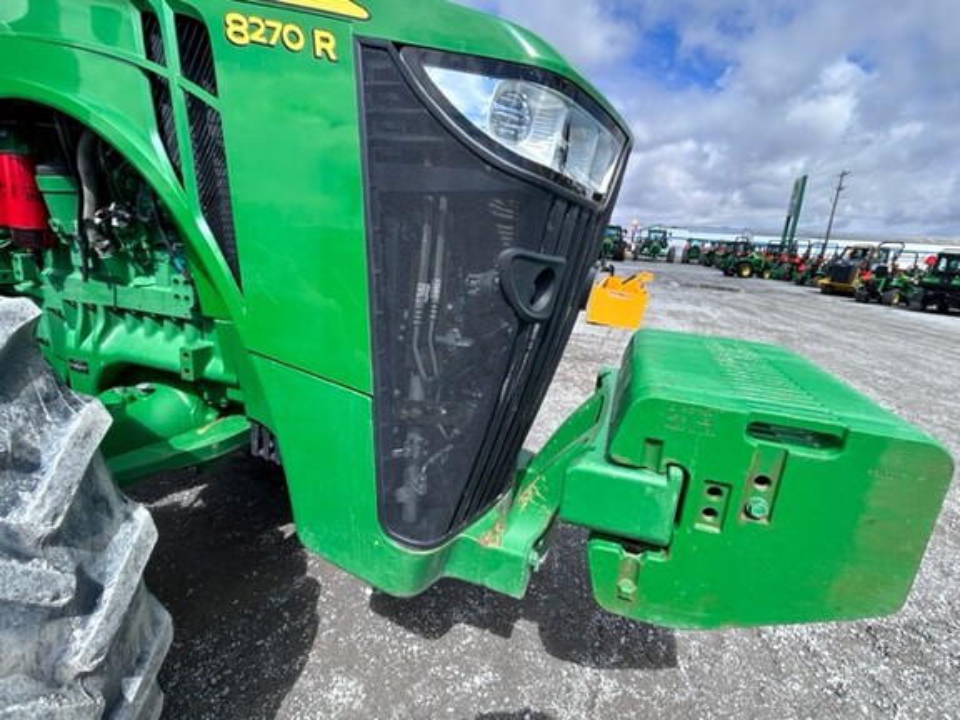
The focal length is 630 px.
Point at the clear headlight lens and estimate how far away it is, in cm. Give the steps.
Position in the image: (535, 124)
Endpoints: (424, 65), (615, 167)
Size in pixels = sqrt((615 - 424)^2 + (167 - 65)^2) = 217 px
Physical size ≈ 42.8 cm
Depth = focal length * physical size / size in pixels = 630 * 42.8 / 217 = 124.3 cm
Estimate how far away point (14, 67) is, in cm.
142.6
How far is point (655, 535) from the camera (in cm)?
125.4
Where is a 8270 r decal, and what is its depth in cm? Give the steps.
Position in the image: (279, 35)
Endpoints: (224, 24), (335, 47)
Size in pixels = sqrt((335 - 224)^2 + (47 - 24)^2) = 113 px
Physical size ≈ 21.6 cm
Depth = focal length * physical size / size in pixels = 630 * 21.6 / 113 = 120.4 cm
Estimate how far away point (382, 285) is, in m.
1.280
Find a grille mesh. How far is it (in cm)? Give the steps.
Position in the image: (452, 312)
Endpoints: (387, 52), (457, 527)
Size in pixels = sqrt((457 - 387)^2 + (527 - 52)^2) = 480 px
Physical size ≈ 101.1 cm
Depth = focal length * physical size / size in pixels = 630 * 101.1 / 480 = 132.7 cm
